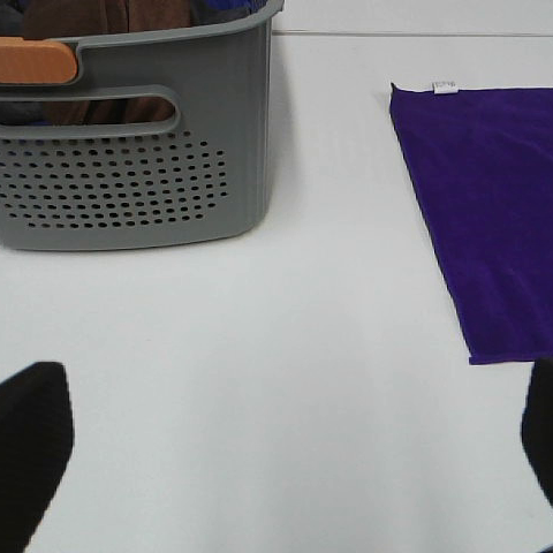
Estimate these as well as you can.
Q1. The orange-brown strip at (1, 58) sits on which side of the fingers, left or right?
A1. The side of the gripper that the orange-brown strip at (1, 58) is on is the left.

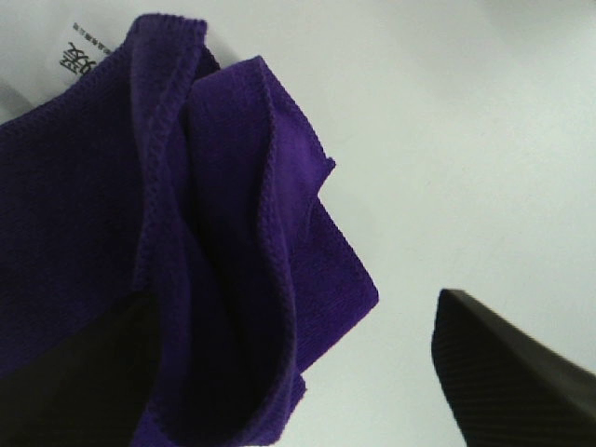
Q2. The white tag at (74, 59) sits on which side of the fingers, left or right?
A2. The side of the gripper that the white tag at (74, 59) is on is the left.

